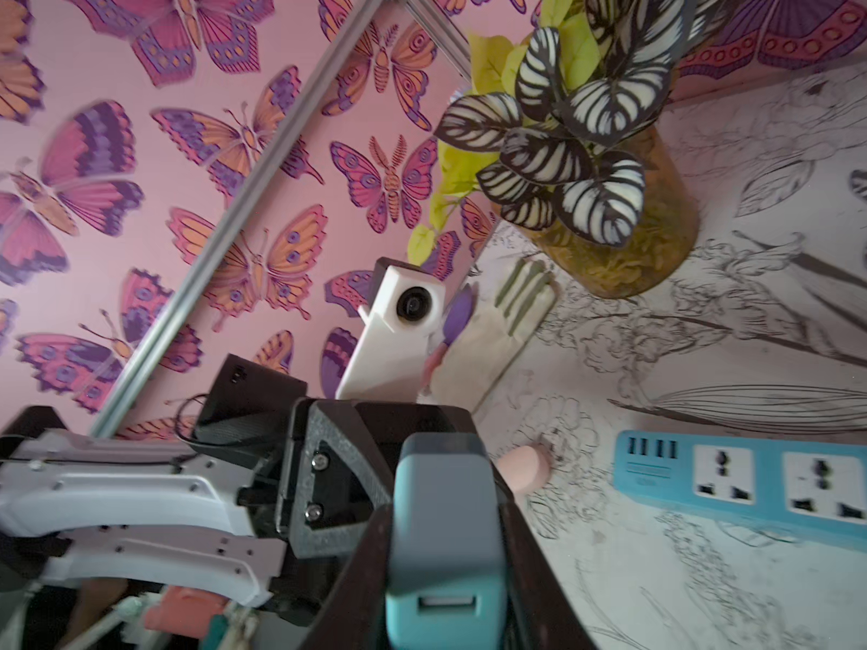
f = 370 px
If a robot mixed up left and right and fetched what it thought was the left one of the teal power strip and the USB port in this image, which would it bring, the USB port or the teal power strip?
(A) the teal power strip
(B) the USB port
A
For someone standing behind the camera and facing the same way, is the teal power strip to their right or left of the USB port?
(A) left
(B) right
B
